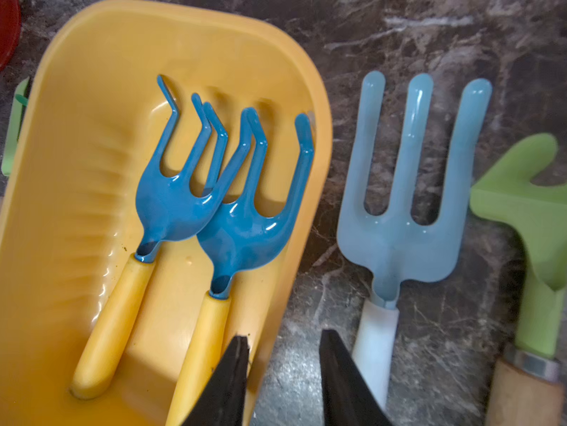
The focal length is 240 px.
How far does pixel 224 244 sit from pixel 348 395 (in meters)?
0.106

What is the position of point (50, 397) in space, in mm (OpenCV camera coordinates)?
(-139, 102, 137)

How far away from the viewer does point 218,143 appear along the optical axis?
15.8 cm

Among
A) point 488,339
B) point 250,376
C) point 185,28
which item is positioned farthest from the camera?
point 488,339

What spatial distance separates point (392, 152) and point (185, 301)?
0.545 feet

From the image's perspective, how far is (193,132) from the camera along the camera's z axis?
0.169 m

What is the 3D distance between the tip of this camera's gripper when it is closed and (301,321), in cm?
6.5

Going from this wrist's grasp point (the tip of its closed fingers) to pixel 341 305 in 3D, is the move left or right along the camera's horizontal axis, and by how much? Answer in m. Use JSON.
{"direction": "right", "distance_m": 0.039}

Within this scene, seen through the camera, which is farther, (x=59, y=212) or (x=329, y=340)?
(x=59, y=212)

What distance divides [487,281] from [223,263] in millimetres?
151

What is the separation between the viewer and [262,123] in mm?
156

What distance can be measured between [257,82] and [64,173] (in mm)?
124

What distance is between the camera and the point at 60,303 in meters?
0.149

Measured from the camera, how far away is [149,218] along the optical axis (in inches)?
6.29

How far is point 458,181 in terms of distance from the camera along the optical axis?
13.2cm

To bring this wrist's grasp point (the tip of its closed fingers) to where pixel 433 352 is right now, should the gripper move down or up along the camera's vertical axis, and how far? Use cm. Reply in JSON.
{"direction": "down", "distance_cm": 2.4}

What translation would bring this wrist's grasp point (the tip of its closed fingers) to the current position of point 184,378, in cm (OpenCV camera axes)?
(-5.3, 3.5, 3.6)

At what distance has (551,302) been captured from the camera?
0.115 metres

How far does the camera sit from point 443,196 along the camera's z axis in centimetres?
13.3

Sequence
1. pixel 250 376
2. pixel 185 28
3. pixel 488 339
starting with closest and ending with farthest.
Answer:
pixel 250 376 → pixel 185 28 → pixel 488 339

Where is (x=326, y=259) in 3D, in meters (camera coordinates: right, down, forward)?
(0.027, 0.028, 0.154)

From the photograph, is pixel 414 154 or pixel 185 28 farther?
pixel 414 154

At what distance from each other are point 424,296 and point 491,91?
0.113 meters

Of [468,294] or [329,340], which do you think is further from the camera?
[468,294]

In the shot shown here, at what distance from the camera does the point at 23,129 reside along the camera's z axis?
0.389ft

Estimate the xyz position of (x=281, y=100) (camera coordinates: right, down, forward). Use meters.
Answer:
(-0.001, -0.062, 0.141)

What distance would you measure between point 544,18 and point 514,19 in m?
0.013
